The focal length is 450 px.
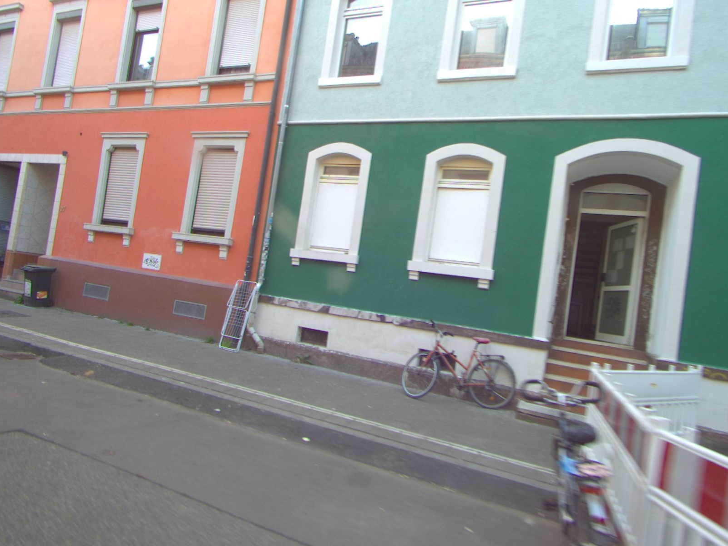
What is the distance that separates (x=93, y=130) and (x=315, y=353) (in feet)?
26.3

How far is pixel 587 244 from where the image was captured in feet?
41.4

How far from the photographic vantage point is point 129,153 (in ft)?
35.7

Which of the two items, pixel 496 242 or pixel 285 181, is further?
pixel 285 181

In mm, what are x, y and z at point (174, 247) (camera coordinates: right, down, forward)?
(-4014, -521, 9845)

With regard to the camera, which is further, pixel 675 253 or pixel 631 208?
pixel 631 208

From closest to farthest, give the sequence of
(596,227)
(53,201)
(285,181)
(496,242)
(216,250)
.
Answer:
(496,242) < (285,181) < (216,250) < (596,227) < (53,201)

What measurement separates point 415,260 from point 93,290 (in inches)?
306

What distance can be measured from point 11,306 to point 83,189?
9.90 feet

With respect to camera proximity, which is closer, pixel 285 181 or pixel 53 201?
pixel 285 181

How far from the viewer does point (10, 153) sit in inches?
489

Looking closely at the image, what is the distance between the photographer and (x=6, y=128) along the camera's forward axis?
42.4ft

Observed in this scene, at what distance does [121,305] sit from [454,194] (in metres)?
7.59

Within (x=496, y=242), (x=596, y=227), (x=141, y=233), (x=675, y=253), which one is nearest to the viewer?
(x=675, y=253)

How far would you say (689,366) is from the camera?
18.4ft

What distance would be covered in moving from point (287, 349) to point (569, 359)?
484cm

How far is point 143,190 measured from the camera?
10.4 metres

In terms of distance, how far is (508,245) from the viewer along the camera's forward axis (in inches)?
268

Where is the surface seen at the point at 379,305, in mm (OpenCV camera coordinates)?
(268, 544, 7663)

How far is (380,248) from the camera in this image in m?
7.74

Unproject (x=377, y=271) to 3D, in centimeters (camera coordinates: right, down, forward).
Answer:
(25, -2, 773)

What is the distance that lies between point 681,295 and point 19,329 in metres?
10.8

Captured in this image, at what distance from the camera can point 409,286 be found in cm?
746
